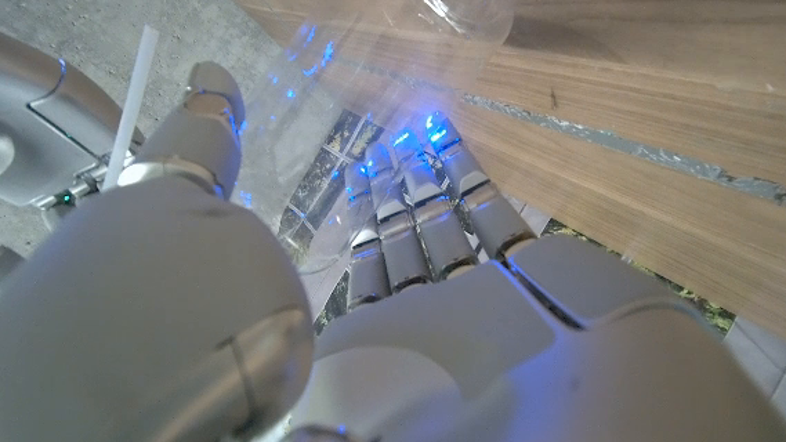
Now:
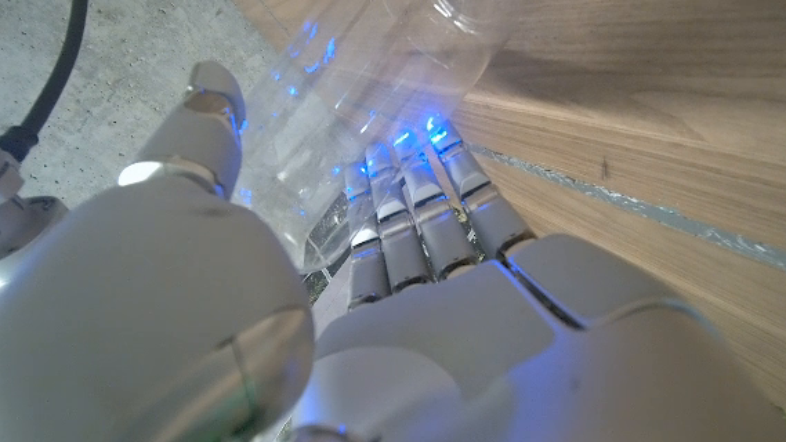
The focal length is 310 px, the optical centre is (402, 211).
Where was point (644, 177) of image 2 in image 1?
[584, 103]
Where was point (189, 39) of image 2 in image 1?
out of view
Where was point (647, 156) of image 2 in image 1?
[584, 83]
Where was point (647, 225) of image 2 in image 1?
[592, 149]
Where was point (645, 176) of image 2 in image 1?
[585, 102]
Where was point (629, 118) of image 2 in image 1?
[566, 47]
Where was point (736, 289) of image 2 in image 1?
[664, 198]
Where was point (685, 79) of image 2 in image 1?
[605, 6]
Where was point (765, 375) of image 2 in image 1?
[692, 272]
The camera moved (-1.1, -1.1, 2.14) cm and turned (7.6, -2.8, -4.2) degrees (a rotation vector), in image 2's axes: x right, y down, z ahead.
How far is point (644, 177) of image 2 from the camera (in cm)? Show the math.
Match in image 1: (584, 103)
Lens distortion: small, but non-square pixels can throw off triangulation
Depth by eye: about 20.0 cm
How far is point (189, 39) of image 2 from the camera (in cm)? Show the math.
Match in image 1: out of view, so can't triangulate
Depth by eye: about 65.2 cm
